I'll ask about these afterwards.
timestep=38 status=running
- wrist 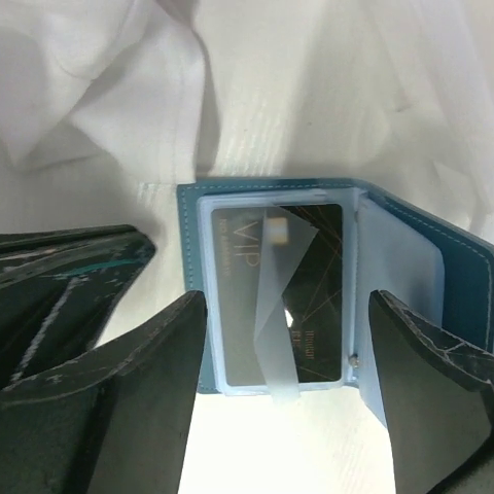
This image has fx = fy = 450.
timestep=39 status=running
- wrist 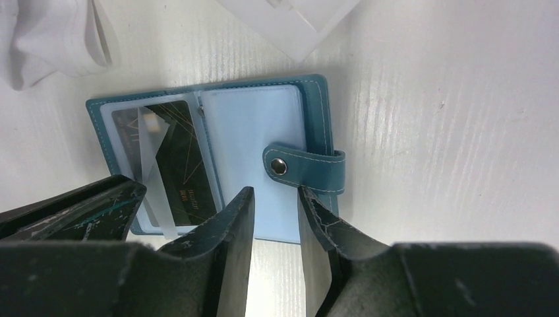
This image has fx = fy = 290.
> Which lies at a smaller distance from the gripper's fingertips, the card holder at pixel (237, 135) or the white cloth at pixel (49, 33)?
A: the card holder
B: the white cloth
A
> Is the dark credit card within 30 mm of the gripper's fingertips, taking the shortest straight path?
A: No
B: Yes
A
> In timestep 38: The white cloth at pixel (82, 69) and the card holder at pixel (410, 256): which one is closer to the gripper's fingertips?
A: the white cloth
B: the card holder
B
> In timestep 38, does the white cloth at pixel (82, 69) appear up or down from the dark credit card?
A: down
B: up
B
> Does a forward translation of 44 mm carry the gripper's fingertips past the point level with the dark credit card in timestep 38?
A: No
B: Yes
B
